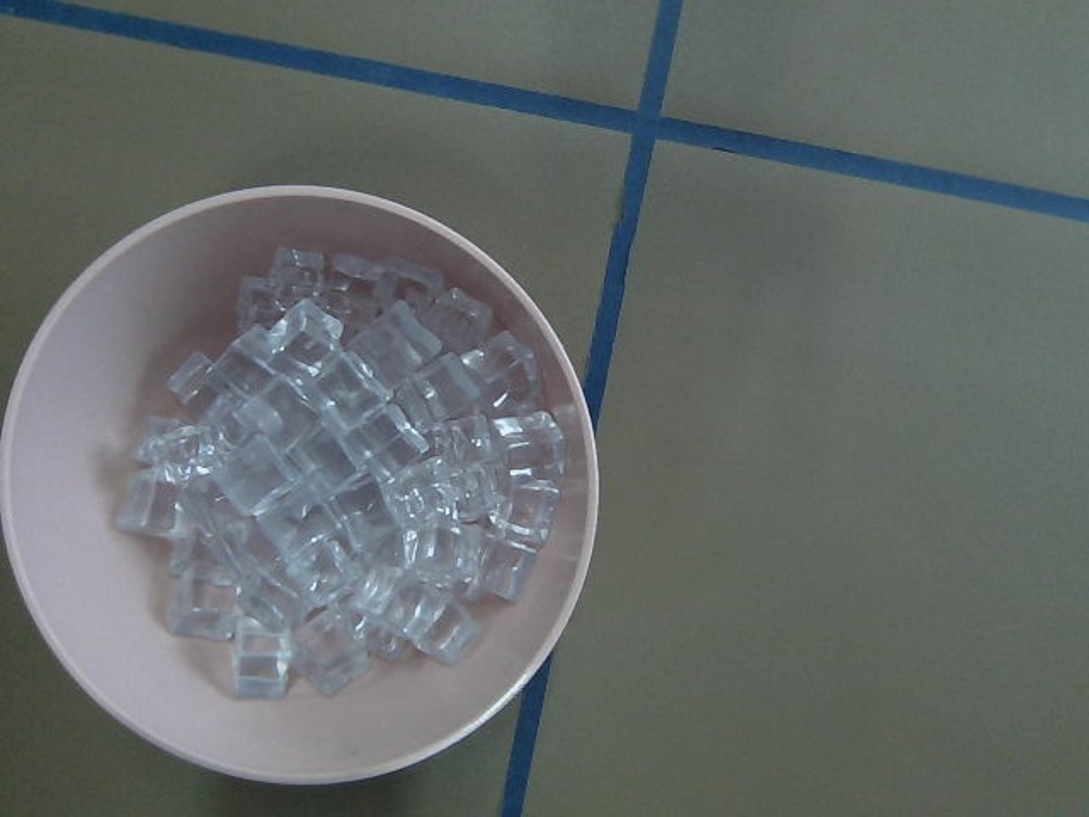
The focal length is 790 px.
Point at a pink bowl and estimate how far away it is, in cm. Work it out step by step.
Position in the image: (153, 302)
Opposite edges: (299, 186), (299, 782)
Size in pixels = 782 - 186 = 596 px
Physical size ≈ 20.1 cm
Depth = focal length * physical size / size in pixels = 790 * 20.1 / 596 = 26.6 cm
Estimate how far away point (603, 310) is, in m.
0.355
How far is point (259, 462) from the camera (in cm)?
30.1
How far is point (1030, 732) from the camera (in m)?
0.362
